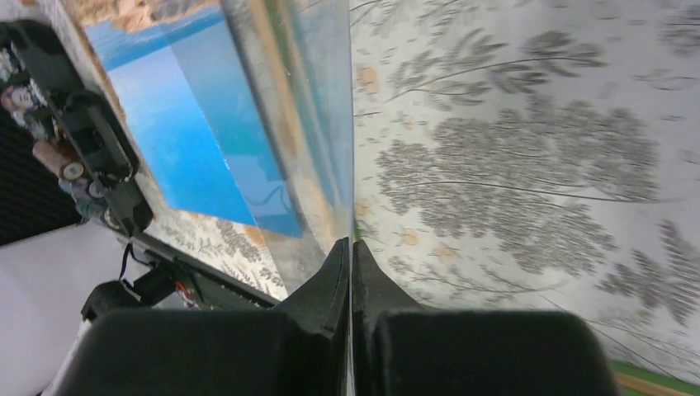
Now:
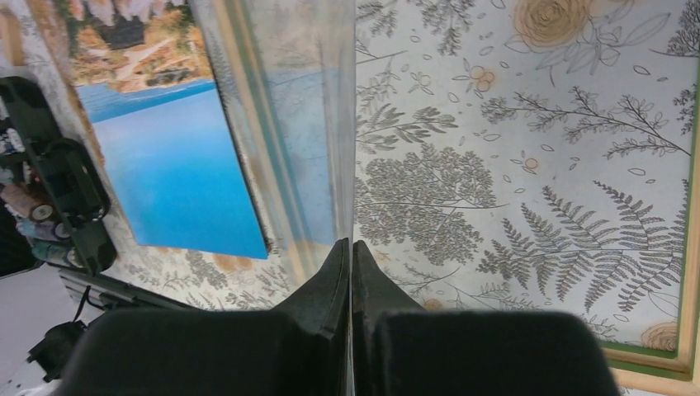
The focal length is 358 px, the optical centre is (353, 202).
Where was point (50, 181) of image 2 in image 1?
[76, 138]
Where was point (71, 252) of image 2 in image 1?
[107, 212]
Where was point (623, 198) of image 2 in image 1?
out of view
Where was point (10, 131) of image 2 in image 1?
[32, 82]
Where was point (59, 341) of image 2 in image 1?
[101, 300]
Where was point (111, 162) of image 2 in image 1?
[132, 117]
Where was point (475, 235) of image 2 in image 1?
[603, 240]
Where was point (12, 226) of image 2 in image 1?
[55, 182]
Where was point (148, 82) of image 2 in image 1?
[152, 17]
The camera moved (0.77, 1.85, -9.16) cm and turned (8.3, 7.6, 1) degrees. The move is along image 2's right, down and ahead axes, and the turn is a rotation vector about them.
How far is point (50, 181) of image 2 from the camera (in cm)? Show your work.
Match in image 1: (76, 138)
Lens distortion: small
Without the rotation = (76, 138) rotated by (-8.3, -7.6, -1) degrees = (-5, 192)
Disparity in x = -5 - 50 = -55 px
Pixels from centre = -5 - 353 = -358 px
Depth = (focal length * move right - pixels from centre * move ahead) / disparity = (358 * 0.77 - (-358) * (-9.16)) / (-55) = (275.66 - 3279.28) / (-55) = -3003.62 / (-55) = 54.6 cm
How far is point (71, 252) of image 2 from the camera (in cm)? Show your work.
Match in image 1: (107, 212)
Lens distortion: small
Without the rotation = (107, 212) rotated by (-8.3, -7.6, -1) degrees = (25, 274)
Disparity in x = 25 - 71 = -46 px
Pixels from centre = 25 - 353 = -328 px
Depth = (focal length * move right - pixels from centre * move ahead) / disparity = (358 * 0.77 - (-328) * (-9.16)) / (-46) = (275.66 - 3004.48) / (-46) = -2728.82 / (-46) = 59.3 cm
